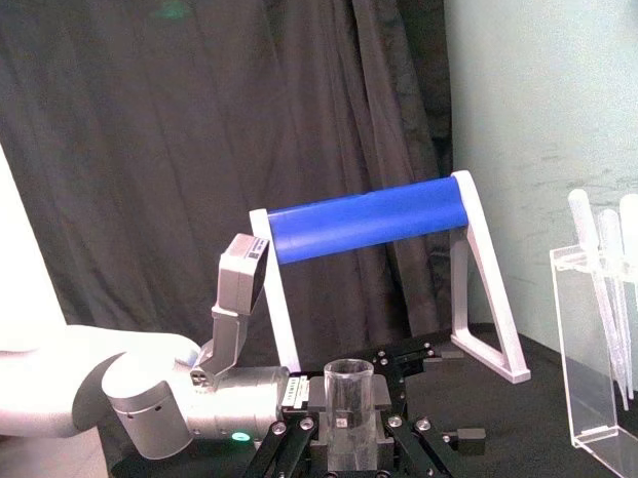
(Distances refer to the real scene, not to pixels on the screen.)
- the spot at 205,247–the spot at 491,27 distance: 0.967 meters.
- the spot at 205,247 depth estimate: 1.218 meters.
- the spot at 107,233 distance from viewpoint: 1.261 meters.
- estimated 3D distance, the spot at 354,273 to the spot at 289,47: 0.654 meters.
